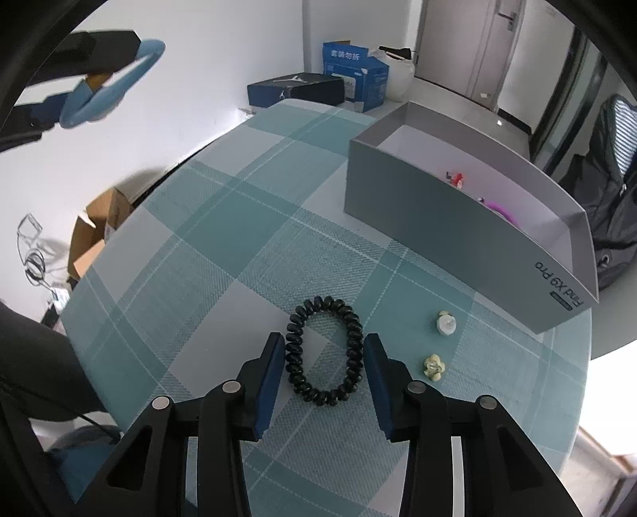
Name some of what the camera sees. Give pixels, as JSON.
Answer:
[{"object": "black coil hair tie", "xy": [325, 353]}]

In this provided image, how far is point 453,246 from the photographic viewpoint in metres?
0.134

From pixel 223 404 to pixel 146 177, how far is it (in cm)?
98.9

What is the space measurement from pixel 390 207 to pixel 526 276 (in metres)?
0.095

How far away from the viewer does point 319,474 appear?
0.323 feet

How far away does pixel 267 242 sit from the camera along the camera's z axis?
0.164 meters

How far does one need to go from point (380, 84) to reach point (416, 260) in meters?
1.361

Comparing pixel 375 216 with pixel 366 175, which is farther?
pixel 375 216

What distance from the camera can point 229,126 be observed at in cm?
84.6

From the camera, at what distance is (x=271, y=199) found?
0.182m

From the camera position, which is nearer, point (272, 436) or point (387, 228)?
point (272, 436)

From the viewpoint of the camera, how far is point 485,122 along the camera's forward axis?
1241 millimetres

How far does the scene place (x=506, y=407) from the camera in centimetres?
10.9

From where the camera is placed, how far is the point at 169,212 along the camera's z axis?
0.580ft

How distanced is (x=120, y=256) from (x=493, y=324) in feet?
0.972

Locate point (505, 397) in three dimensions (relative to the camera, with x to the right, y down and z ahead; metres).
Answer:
(0.117, 0.078, 0.112)

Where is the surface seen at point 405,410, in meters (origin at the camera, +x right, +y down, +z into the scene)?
(0.025, 0.042, 0.066)

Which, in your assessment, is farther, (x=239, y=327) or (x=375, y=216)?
(x=375, y=216)
